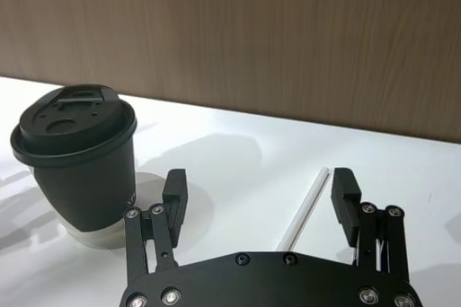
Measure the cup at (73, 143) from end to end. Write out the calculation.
Actual span ≈ 12.2 cm
Endpoints: (72, 235), (74, 85)
Span in the image = √((74 - 72)² + (235 - 85)²) = 150 px
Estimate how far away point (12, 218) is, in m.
0.309
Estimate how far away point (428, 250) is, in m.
0.275
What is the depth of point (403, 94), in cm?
38.5
